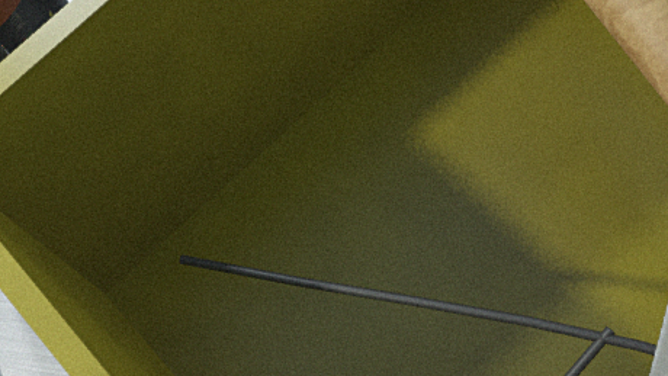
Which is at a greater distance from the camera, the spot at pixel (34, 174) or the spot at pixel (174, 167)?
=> The spot at pixel (174, 167).
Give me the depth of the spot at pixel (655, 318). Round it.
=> 43 cm.
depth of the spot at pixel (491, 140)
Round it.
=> 46 cm.
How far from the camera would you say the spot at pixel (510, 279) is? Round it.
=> 44 cm.
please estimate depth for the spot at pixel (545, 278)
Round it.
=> 44 cm.
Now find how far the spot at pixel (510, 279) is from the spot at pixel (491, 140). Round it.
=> 6 cm.
